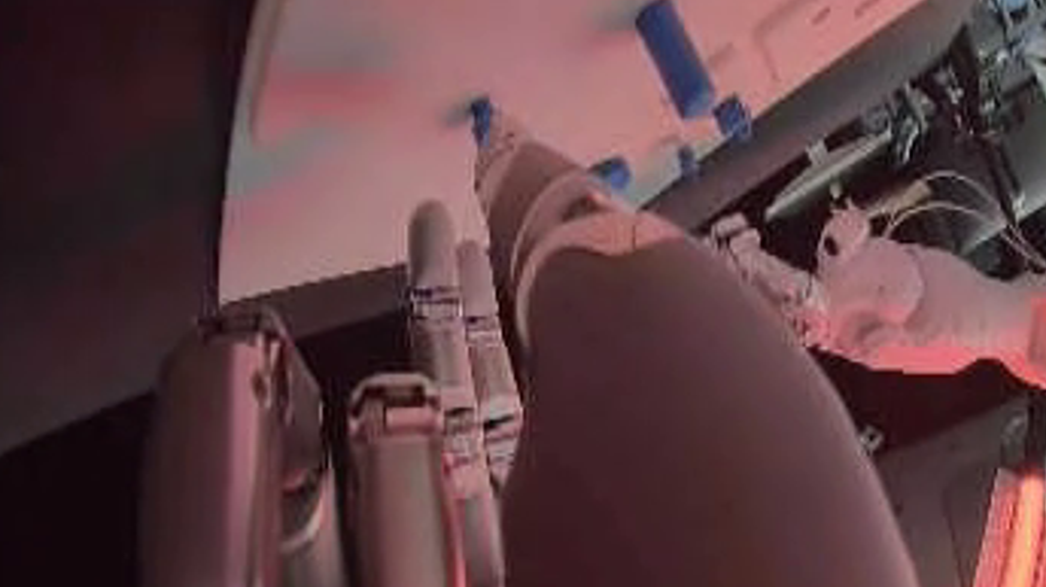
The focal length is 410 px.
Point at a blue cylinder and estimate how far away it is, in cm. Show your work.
Position in the image: (691, 89)
Endpoints: (647, 3), (703, 115)
Size in pixels = √((703 - 647)² + (115 - 3)²) = 125 px
Real size ≈ 4.2 cm
Distance from the camera = focal length · real size / size in pixels = 410 · 4.2 / 125 = 13.8 cm
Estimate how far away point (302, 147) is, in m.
0.114
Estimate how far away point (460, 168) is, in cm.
18.6
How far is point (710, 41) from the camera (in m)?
0.191
